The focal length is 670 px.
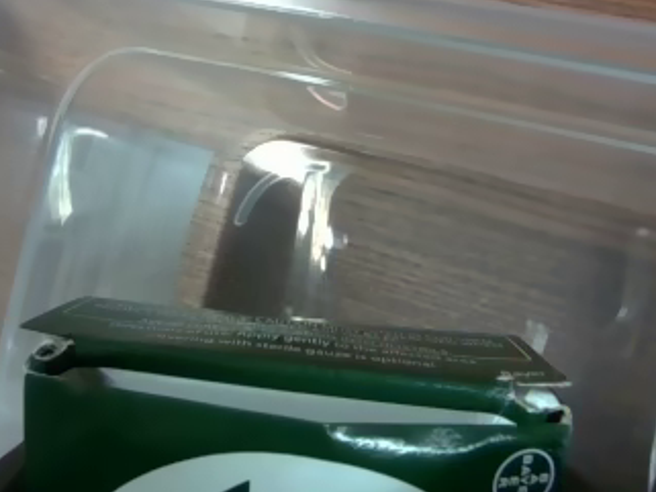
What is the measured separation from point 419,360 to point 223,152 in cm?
12.0

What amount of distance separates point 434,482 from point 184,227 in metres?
0.13

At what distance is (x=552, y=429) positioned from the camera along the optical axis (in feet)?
0.23

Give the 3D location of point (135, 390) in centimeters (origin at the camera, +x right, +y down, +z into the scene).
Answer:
(-2.0, 1.5, 6.9)

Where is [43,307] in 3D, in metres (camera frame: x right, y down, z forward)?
(-0.088, 0.019, 0.201)

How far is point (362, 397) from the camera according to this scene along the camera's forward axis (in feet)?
0.23

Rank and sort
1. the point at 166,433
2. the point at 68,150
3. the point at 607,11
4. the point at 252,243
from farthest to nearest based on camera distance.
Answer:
1. the point at 68,150
2. the point at 252,243
3. the point at 607,11
4. the point at 166,433

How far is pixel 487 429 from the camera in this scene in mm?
69

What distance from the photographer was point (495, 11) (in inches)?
6.15

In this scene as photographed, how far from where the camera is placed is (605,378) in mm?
150

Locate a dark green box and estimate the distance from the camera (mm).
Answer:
(285, 452), 69 mm

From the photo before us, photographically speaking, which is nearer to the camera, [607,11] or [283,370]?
[283,370]

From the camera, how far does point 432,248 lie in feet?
0.54

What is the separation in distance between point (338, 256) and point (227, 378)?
104 mm

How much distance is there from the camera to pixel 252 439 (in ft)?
0.23

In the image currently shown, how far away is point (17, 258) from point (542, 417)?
0.18 metres

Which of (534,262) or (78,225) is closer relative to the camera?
(534,262)

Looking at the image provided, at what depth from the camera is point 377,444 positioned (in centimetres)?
6.9
